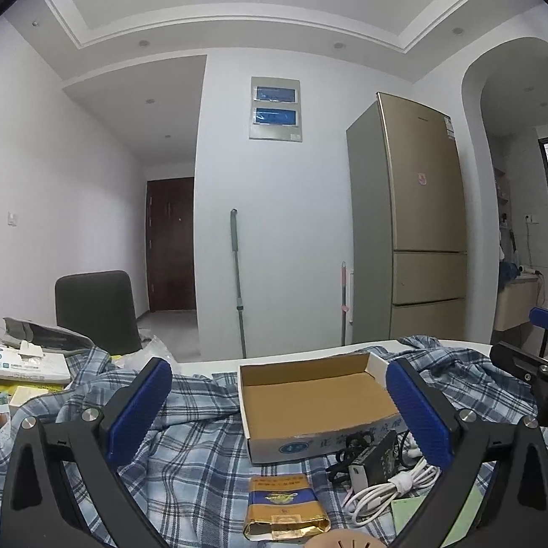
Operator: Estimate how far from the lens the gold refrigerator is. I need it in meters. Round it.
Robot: 1.07 metres.
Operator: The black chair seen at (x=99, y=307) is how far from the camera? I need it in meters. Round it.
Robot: 0.85 metres.
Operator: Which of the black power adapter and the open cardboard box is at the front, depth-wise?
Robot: The black power adapter.
